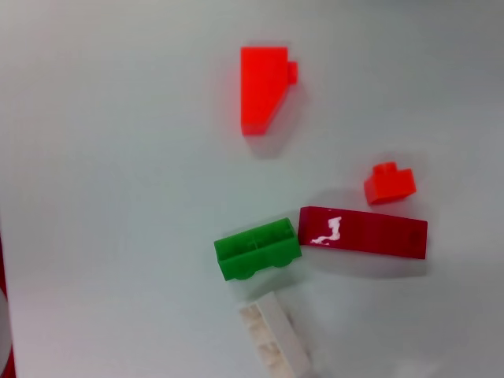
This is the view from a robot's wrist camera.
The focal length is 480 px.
[request] Which direction should the small cream block near <280, 352> be nudged, right or left, to bring it sideways toward the orange-red block near <389, 184> in the picture?
[reply] right
[request] In top-left-origin pixel coordinates, is the y of the green block near <266, 246> minus the y of the small cream block near <280, 352> positive or negative?
[reply] negative
[request] Of the two sideways gaps around the dark red block near <339, 228>, is the gap to the left border the smaller one?
[reply] no
